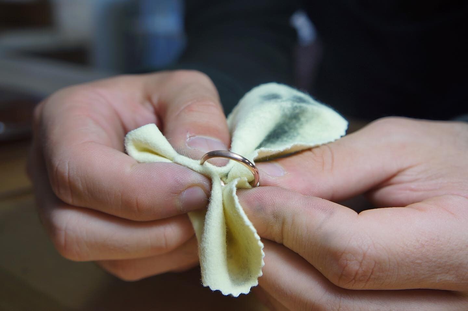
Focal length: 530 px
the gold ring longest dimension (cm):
1.9
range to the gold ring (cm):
18.5
